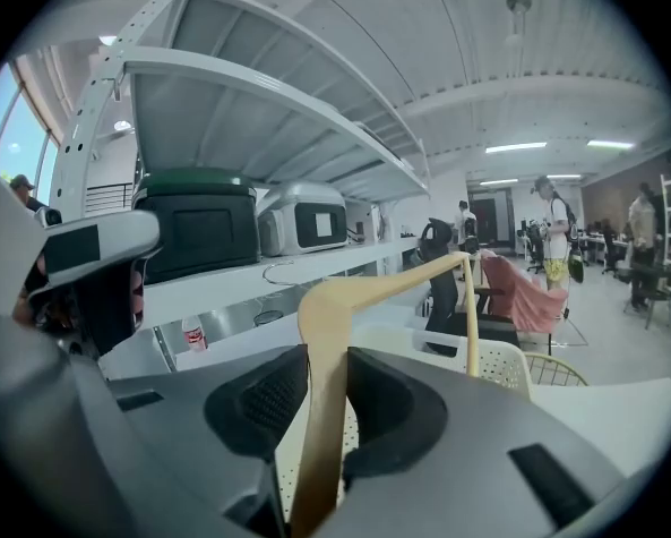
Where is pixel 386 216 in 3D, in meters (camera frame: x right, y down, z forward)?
(0.562, -0.570, 1.794)

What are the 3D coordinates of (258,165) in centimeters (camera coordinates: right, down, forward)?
(-34.2, -45.9, 65.1)

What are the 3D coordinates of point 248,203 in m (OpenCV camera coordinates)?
(-0.201, -0.151, 0.352)

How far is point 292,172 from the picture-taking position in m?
0.793

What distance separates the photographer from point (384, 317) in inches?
36.11

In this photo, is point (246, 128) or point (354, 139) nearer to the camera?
point (246, 128)

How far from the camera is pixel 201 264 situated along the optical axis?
290mm

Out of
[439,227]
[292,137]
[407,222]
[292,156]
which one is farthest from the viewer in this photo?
[407,222]

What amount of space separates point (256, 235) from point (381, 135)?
130.0 centimetres

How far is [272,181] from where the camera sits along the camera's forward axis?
2.796ft

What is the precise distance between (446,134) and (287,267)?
12.581 feet

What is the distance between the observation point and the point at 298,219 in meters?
0.505

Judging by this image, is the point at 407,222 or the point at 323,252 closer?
the point at 323,252

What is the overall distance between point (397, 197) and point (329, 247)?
1261 millimetres

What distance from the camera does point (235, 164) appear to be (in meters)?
0.592

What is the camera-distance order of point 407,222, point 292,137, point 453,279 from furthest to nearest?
point 407,222
point 453,279
point 292,137

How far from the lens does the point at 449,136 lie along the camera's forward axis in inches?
93.51

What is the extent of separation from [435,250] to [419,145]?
102.3 cm

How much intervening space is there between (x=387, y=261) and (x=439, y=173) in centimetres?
412.7

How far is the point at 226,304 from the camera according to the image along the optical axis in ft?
0.737

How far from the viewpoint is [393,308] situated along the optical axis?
1005 mm

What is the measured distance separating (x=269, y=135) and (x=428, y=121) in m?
3.019

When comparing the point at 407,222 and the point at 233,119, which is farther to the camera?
the point at 407,222
